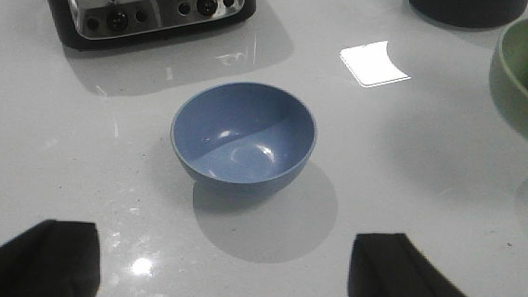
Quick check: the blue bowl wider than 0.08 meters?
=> Yes
